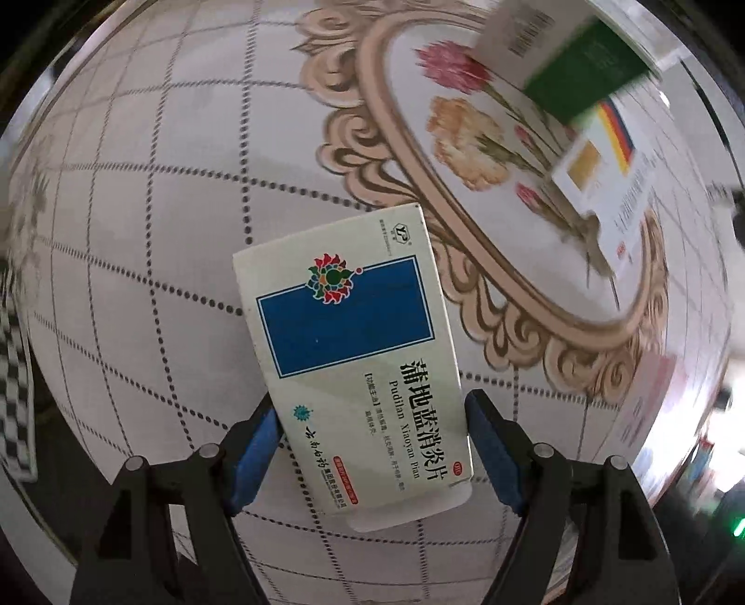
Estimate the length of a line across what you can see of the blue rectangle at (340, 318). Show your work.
True size: about 5.4 cm
Endpoints: (267, 338), (425, 296)
Size in the image = sqrt((425 - 267)^2 + (338 - 296)^2) = 163 px
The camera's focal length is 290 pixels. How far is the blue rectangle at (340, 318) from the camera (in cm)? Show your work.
Depth = focal length * true size / size in the image = 290 * 5.4 / 163 = 9.6 cm
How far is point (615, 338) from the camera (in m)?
0.162
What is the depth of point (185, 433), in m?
0.136
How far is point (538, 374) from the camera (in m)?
0.156
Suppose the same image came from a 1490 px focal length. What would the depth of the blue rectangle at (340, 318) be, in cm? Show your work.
Depth = focal length * true size / size in the image = 1490 * 5.4 / 163 = 49.4 cm
